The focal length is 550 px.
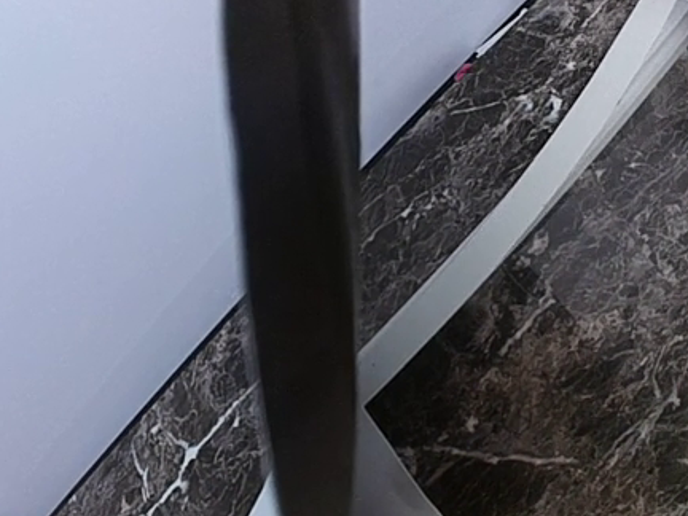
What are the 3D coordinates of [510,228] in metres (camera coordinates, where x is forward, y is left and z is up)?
(0.319, -0.100, 0.018)

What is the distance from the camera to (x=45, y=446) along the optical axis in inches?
19.82

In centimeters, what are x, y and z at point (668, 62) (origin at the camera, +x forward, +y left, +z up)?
(29.5, -20.9, 12.7)

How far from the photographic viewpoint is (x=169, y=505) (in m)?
0.40

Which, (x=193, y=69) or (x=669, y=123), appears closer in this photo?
(x=669, y=123)

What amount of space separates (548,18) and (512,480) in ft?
1.11

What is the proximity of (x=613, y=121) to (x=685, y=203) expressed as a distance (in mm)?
77

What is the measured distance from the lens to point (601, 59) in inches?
13.12

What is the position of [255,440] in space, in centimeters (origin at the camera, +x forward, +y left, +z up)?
(37.3, 6.3, -13.0)

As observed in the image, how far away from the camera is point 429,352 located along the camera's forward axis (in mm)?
316

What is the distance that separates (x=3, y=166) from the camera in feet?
1.15

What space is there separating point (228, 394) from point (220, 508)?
93mm

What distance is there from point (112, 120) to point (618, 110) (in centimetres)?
34.7

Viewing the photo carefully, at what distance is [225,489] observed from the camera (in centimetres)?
36.7

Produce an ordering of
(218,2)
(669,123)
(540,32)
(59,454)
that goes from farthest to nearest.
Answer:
(59,454)
(540,32)
(218,2)
(669,123)

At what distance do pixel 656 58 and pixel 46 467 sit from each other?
686mm

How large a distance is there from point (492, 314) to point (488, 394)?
4.7cm

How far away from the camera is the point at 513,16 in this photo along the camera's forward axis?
43.8 cm

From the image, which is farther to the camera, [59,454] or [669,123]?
[59,454]

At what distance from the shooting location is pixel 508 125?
36.1cm

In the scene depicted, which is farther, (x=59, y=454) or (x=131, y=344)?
(x=59, y=454)

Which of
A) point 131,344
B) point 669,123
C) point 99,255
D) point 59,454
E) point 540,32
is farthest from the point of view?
point 59,454

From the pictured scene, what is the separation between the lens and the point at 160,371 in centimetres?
50.7
